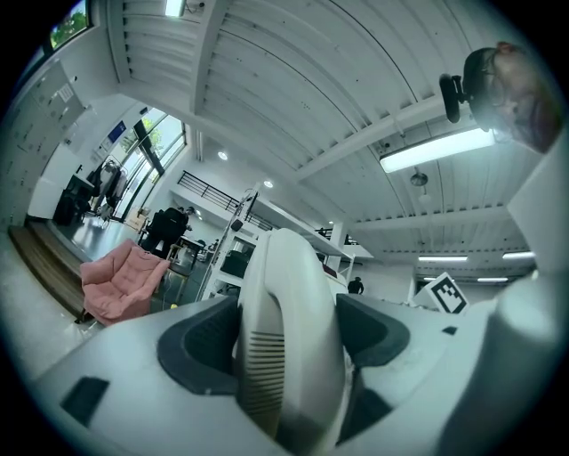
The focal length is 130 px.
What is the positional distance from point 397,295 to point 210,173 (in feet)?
33.686

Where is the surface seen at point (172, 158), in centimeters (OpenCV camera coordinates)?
(-517.8, -316.9, 457.8)

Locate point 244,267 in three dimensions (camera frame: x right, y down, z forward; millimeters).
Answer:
(-454, 437, 1387)

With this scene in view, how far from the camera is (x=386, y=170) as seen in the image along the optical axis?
1.155 metres

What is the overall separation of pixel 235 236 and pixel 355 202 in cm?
230.0

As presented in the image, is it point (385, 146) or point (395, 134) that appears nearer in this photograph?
point (395, 134)

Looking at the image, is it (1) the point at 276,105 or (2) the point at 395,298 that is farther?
(2) the point at 395,298

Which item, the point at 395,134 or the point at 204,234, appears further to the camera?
the point at 204,234

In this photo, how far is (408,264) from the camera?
12.103ft

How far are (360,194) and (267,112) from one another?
1980mm

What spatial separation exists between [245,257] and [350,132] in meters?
1.887

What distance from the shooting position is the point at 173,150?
172.36 inches

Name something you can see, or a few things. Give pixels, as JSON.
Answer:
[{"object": "white handset", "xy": [289, 356]}]

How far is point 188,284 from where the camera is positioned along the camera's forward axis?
2.144m

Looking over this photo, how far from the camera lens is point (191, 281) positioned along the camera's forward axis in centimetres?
235.6

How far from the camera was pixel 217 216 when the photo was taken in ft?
22.026

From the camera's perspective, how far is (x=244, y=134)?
1783mm

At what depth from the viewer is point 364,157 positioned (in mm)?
1499
